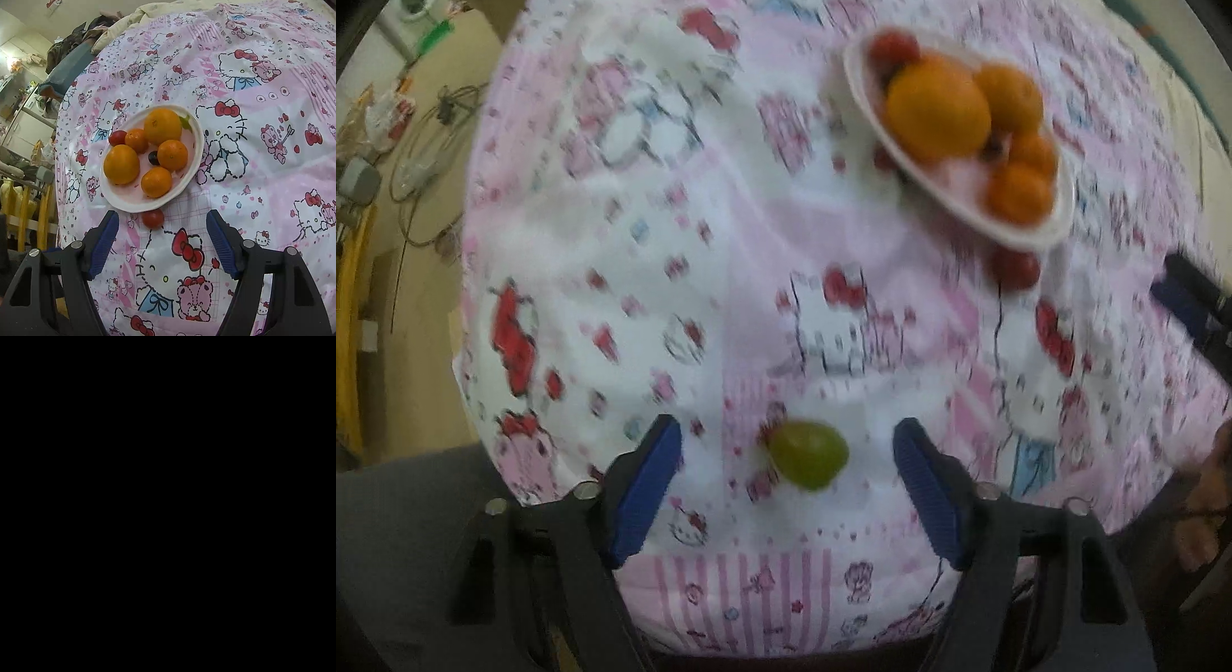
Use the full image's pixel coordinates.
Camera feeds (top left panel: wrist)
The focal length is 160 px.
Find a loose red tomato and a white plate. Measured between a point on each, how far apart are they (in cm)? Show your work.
Loose red tomato: pixel (152, 218), depth: about 20.5 cm
White plate: pixel (127, 202), depth: about 24.0 cm
Difference in the image plane: about 4.4 cm
Depth difference = 24.0 - 20.5 = 3.5 cm
Straight-line distance = sqrt(difference in the image plane^2 + depth difference^2) = sqrt(4.4^2 + 3.5^2) = 5.6 cm
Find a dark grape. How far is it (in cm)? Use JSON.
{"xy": [153, 157], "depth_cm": 25.0}
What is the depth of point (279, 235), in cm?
12.5
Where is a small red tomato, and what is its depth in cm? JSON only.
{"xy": [117, 137], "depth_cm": 28.4}
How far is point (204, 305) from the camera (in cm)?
13.3
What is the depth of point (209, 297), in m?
0.136
